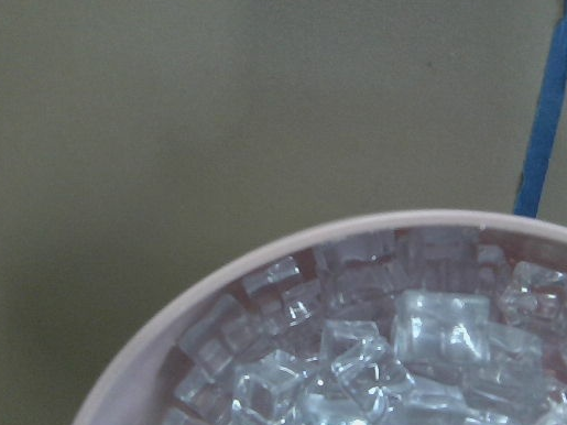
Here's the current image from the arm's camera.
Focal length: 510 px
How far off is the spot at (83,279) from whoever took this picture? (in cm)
22.5 cm
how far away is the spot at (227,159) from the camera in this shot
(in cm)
21.2 cm
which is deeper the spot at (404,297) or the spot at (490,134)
the spot at (490,134)
